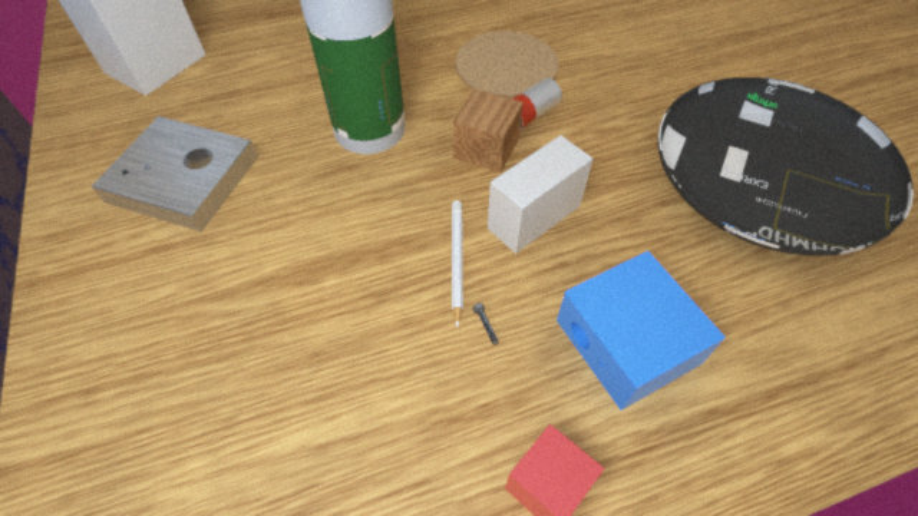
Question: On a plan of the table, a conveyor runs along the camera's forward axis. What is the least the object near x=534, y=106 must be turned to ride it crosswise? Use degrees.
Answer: 42 deg.

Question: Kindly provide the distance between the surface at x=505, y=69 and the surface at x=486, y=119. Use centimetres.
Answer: 11.9 cm.

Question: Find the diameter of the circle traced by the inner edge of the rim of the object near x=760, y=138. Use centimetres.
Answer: 18.7 cm.

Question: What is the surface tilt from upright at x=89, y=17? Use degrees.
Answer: 0 deg.

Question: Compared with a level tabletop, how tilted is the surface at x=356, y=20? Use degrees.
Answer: 89 deg.

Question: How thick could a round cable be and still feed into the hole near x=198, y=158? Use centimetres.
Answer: 2.3 cm.

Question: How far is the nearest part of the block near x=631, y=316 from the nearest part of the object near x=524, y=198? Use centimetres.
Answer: 6.0 cm.

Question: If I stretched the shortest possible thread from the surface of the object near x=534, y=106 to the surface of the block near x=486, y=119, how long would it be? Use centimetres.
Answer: 0.5 cm.

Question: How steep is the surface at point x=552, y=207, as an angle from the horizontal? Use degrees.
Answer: 90 deg.

